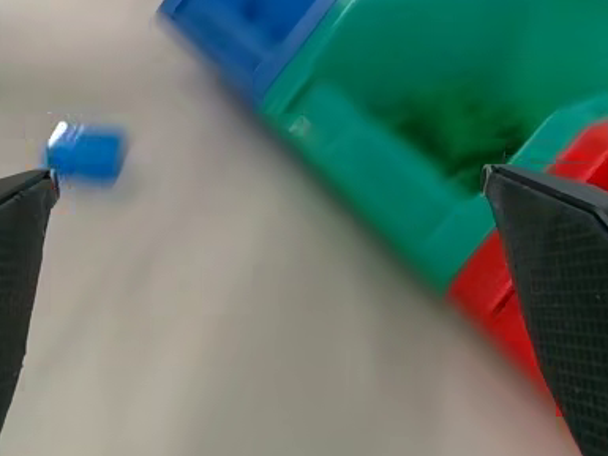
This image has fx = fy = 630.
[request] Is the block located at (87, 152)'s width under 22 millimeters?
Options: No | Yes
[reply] No
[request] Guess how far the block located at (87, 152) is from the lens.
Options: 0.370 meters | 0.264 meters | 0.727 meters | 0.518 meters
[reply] 0.264 meters
